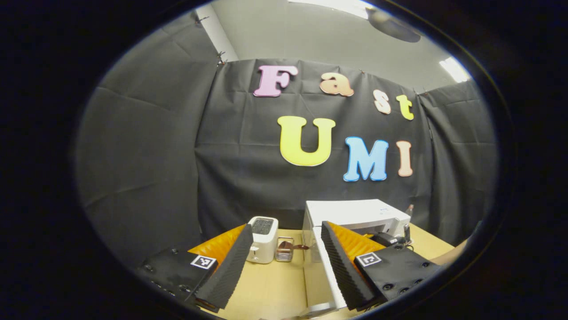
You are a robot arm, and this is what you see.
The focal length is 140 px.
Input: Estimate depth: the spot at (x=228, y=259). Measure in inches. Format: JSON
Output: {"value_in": 2.8}
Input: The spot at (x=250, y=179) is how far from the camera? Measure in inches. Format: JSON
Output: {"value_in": 30.2}
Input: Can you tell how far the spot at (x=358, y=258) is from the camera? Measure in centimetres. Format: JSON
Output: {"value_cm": 6.2}
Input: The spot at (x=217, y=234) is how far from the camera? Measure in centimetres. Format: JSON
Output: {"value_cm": 76.5}
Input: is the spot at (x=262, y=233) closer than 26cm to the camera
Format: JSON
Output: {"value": false}
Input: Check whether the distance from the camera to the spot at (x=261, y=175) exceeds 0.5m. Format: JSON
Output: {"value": true}
